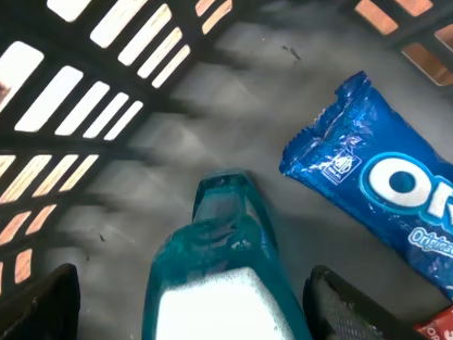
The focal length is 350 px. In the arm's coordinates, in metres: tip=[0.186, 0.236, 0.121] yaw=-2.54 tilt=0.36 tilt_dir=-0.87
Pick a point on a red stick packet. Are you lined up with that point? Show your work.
Red stick packet: at (451, 329)
Going straight down, the gripper lands at: (194, 202)
Offset right in the image ≈ 0.138 m
Offset up in the image ≈ -0.063 m
Image right, in the arm's axes = (cos(yaw), sin(yaw)) = (cos(-2.54), sin(-2.54)) = (-0.824, -0.566)
Image up, in the arm's axes = (-sin(yaw), cos(yaw)) = (0.566, -0.824)
Move = offset right × image right + offset up × image up = 0.138 × (-0.824, -0.566) + (-0.063) × (0.566, -0.824) = (-0.149, -0.026) m
New position = tip + move = (0.186, 0.236) + (-0.149, -0.026) = (0.037, 0.210) m
Distance to move = √((-0.149)² + (-0.026)²) = 0.151 m
Lined up (within 0.02 m)? 0.151 ≥ 0.02, so no
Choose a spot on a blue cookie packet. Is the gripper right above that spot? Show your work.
Blue cookie packet: at (359, 155)
Going straight down, the gripper lands at: (194, 202)
Offset right in the image ≈ 0.079 m
Offset up in the image ≈ 0.030 m
Image right, in the arm's axes = (cos(yaw), sin(yaw)) = (cos(-2.54), sin(-2.54)) = (-0.824, -0.566)
Image up, in the arm's axes = (-sin(yaw), cos(yaw)) = (0.566, -0.824)
Move = offset right × image right + offset up × image up = 0.079 × (-0.824, -0.566) + 0.030 × (0.566, -0.824) = (-0.048, -0.069) m
New position = tip + move = (0.186, 0.236) + (-0.048, -0.069) = (0.138, 0.167) m
Distance to move = √((-0.048)² + (-0.069)²) = 0.084 m
Lined up (within 0.02 m)? 0.084 ≥ 0.02, so no
